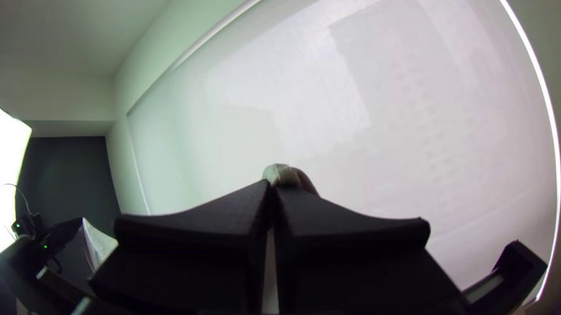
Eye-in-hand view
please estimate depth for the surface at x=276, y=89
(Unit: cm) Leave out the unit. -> 68.5
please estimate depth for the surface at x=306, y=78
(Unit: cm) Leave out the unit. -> 63.3
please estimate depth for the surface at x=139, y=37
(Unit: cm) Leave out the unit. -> 104.0
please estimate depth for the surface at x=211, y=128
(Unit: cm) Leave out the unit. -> 83.0
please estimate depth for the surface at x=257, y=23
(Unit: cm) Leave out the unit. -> 68.8
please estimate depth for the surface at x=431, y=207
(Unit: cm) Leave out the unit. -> 51.2
